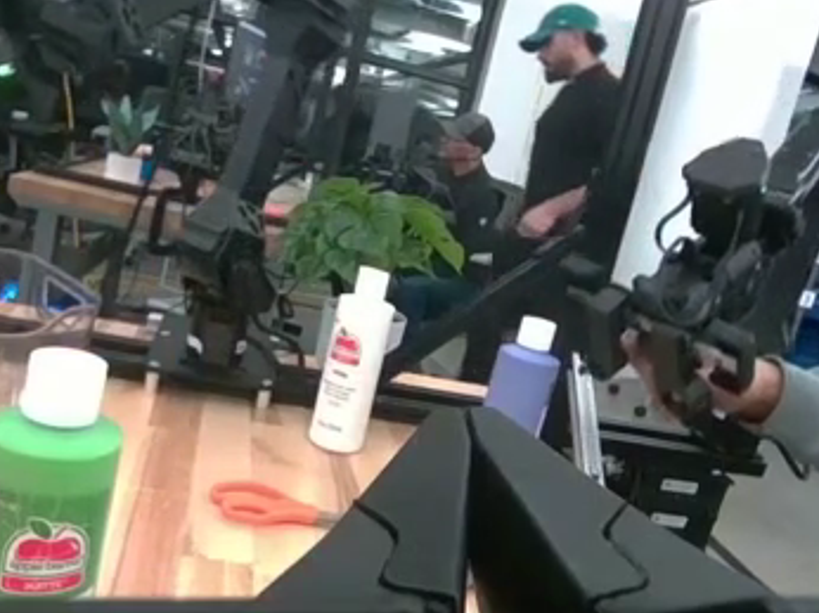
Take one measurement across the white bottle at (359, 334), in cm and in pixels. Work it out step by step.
Physical size ≈ 16.6 cm
Opposite edges: (332, 451), (375, 269)
Size in pixels = sqrt((375 - 332)^2 + (451 - 269)^2) = 187 px
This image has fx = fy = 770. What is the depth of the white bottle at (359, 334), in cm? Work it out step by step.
Depth = focal length * physical size / size in pixels = 770 * 16.6 / 187 = 68.4 cm
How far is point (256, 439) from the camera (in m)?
0.678
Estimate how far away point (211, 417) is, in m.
0.696
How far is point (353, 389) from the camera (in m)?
0.669
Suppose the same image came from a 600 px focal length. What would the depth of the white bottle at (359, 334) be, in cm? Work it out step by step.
Depth = focal length * physical size / size in pixels = 600 * 16.6 / 187 = 53.3 cm
